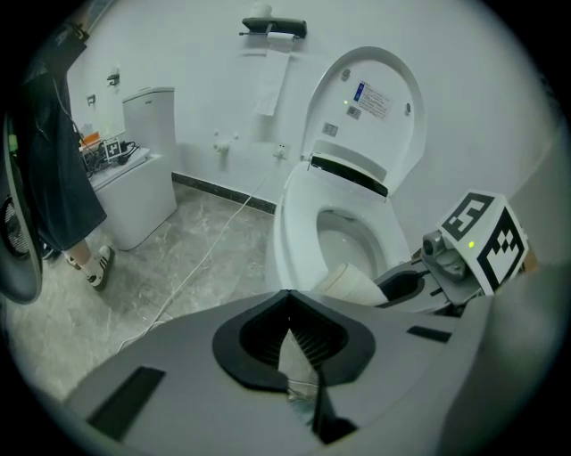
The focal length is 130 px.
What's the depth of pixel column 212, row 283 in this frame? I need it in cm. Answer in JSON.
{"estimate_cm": 52.2}
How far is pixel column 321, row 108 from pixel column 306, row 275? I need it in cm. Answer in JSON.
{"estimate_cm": 50.9}
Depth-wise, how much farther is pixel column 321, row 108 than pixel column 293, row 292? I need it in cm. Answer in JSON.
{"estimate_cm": 25.6}
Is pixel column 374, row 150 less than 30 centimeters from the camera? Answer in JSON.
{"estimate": false}
